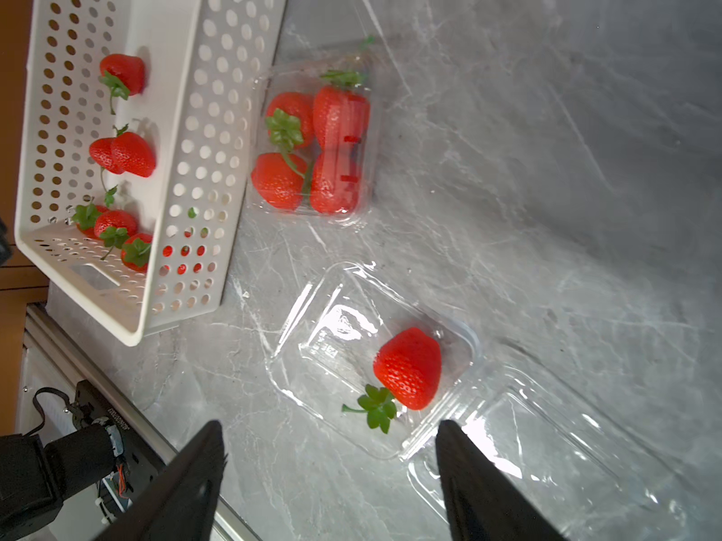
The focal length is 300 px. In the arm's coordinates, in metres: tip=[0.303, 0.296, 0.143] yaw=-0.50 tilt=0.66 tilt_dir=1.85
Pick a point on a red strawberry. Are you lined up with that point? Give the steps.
Red strawberry: pixel (407, 367)
Spot straight below the gripper: (411, 355)
Error right in the image ≈ -0.002 m
Error up in the image ≈ -0.007 m
Image right, in the arm's axes = (cos(yaw), sin(yaw)) = (cos(-0.50), sin(-0.50)) = (0.878, -0.479)
Image up, in the arm's axes = (-sin(yaw), cos(yaw)) = (0.479, 0.878)
Move = error right × image right + error up × image up = -0.002 × (0.878, -0.479) + (-0.007) × (0.479, 0.878) = (-0.005, -0.005) m
New position = tip + move = (0.303, 0.296) + (-0.005, -0.005) = (0.298, 0.291) m
Length of the move = √((-0.005)² + (-0.005)²) = 0.007 m
Lined up (within 0.02 m)? 0.007 < 0.02, so yes
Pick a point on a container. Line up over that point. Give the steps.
Container: pixel (349, 312)
Spot straight below the gripper: (411, 355)
Error right in the image ≈ -0.056 m
Error up in the image ≈ 0.014 m
Image right, in the arm's axes = (cos(yaw), sin(yaw)) = (cos(-0.50), sin(-0.50)) = (0.878, -0.479)
Image up, in the arm's axes = (-sin(yaw), cos(yaw)) = (0.479, 0.878)
Move = error right × image right + error up × image up = -0.056 × (0.878, -0.479) + 0.014 × (0.479, 0.878) = (-0.042, 0.039) m
New position = tip + move = (0.303, 0.296) + (-0.042, 0.039) = (0.261, 0.335) m
Length of the move = √((-0.042)² + 0.039²) = 0.057 m
Lined up to begin with (within 0.02 m)? 0.057 ≥ 0.02, so no
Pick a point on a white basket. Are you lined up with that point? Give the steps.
White basket: pixel (205, 46)
Spot straight below the gripper: (411, 355)
Error right in the image ≈ -0.130 m
Error up in the image ≈ 0.186 m
Image right, in the arm's axes = (cos(yaw), sin(yaw)) = (cos(-0.50), sin(-0.50)) = (0.878, -0.479)
Image up, in the arm's axes = (-sin(yaw), cos(yaw)) = (0.479, 0.878)
Move = error right × image right + error up × image up = -0.130 × (0.878, -0.479) + 0.186 × (0.479, 0.878) = (-0.025, 0.226) m
New position = tip + move = (0.303, 0.296) + (-0.025, 0.226) = (0.278, 0.522) m
Length of the move = √((-0.025)² + 0.226²) = 0.227 m
Lined up (within 0.02 m)? 0.227 ≥ 0.02, so no
